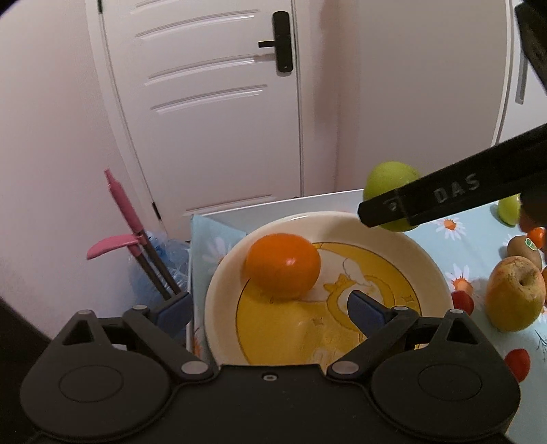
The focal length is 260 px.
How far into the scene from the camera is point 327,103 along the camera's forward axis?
1.011 metres

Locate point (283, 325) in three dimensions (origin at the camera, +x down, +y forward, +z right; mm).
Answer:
(73, 200, 11)

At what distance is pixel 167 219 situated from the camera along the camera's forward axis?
1.277m

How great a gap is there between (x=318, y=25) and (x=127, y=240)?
1044 mm

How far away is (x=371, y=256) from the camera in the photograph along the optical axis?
9.58 inches

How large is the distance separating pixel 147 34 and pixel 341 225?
1042mm

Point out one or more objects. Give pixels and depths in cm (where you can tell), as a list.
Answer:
- yellow apple [514,295]
- orange [282,264]: 19.1 cm
- kiwi [523,247]
- cream plate [424,263]: 20.2 cm
- pink dustpan [116,244]: 36.1 cm

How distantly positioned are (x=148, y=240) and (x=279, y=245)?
29.1 cm

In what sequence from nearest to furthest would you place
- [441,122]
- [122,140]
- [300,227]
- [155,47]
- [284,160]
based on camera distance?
[300,227]
[441,122]
[155,47]
[122,140]
[284,160]

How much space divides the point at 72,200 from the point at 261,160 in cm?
82.7

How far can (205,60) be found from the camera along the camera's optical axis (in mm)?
808

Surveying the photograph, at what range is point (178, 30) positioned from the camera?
692 millimetres

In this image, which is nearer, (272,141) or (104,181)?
(104,181)

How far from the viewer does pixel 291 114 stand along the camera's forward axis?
3.376 feet

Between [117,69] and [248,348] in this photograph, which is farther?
[117,69]

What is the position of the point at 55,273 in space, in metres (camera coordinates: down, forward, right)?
(0.095, 0.486, -0.560)

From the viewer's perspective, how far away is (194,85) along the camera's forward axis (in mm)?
869

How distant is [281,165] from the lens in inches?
47.09
